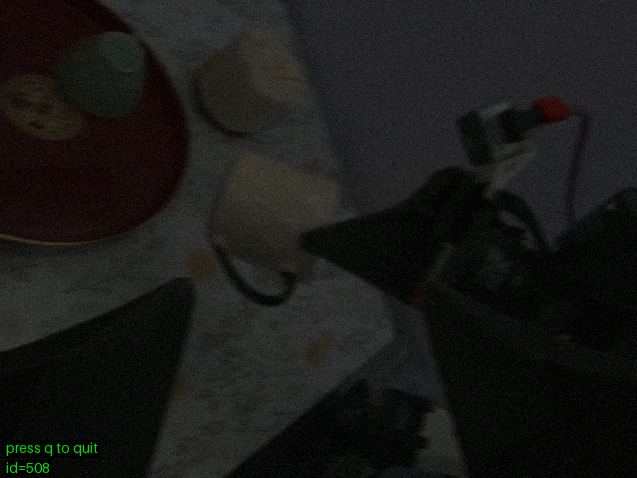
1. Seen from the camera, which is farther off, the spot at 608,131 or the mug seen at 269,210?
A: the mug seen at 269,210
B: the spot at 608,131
B
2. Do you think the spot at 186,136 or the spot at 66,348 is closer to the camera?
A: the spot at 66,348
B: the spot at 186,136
A
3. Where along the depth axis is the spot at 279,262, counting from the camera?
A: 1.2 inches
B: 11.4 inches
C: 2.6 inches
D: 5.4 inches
B
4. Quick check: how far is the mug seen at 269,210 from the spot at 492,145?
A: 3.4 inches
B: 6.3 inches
B
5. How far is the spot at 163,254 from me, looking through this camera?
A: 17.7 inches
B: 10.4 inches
A
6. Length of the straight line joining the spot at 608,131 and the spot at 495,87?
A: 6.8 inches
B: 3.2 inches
A
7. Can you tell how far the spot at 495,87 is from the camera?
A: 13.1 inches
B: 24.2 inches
B
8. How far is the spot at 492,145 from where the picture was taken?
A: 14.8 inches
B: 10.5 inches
B
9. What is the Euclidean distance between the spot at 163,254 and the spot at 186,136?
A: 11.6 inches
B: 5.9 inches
B
